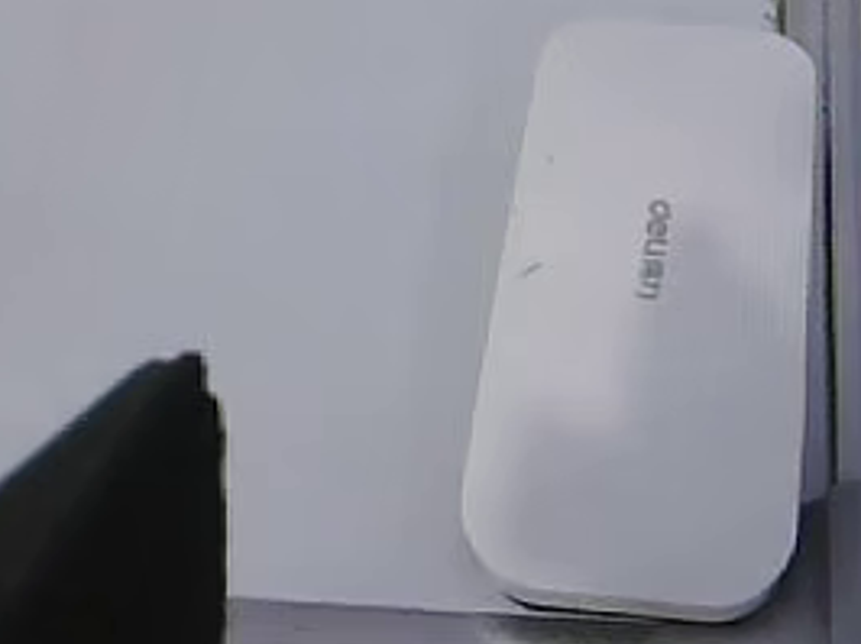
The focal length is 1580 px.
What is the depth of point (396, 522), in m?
0.317
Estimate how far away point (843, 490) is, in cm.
31.4
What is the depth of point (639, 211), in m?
0.320
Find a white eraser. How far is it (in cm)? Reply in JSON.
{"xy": [648, 325], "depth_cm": 30.4}
